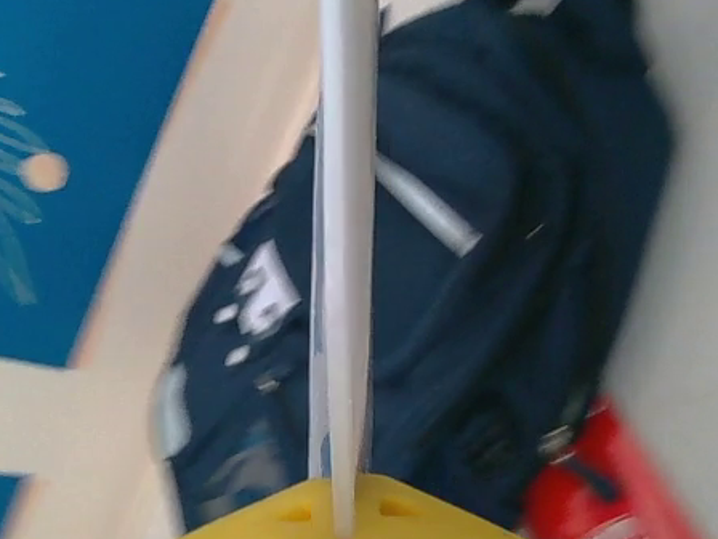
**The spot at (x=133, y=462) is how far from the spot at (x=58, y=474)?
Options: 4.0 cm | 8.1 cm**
8.1 cm

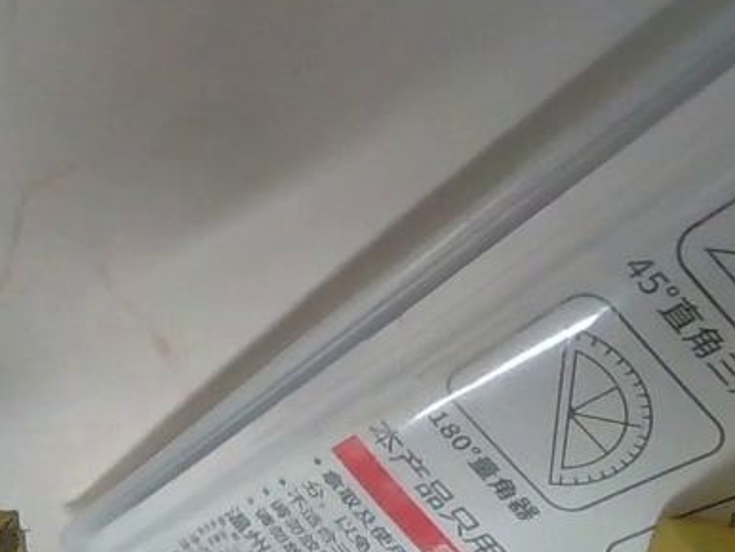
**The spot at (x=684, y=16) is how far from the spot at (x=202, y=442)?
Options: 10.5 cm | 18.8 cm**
10.5 cm

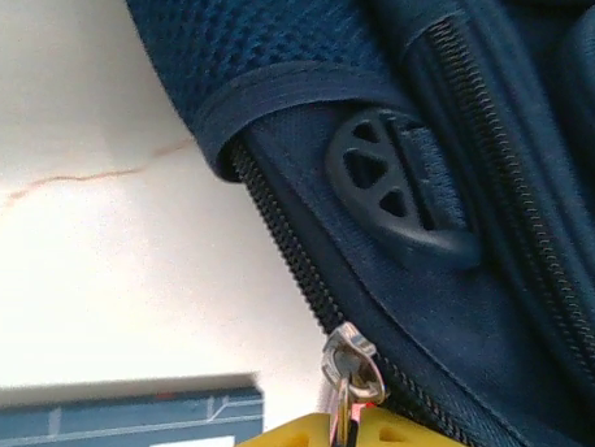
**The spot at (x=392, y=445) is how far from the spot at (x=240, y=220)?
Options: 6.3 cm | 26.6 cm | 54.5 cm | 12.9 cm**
12.9 cm

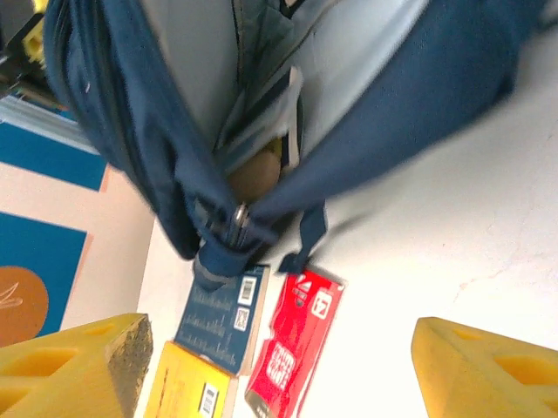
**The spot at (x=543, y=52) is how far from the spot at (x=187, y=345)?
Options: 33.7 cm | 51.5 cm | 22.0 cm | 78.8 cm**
51.5 cm

